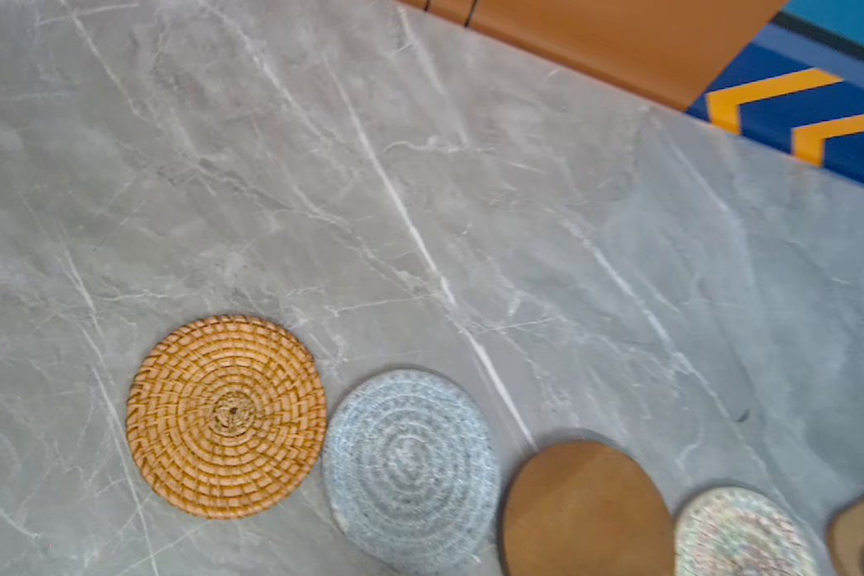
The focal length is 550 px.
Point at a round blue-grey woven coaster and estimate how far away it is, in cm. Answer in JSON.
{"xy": [411, 471], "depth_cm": 31.6}
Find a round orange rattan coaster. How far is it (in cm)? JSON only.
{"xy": [227, 416], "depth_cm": 30.7}
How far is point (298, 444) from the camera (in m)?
0.310
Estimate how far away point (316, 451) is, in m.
0.310
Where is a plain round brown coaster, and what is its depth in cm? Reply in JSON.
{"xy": [585, 544], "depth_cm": 31.8}
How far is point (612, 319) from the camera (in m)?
0.381
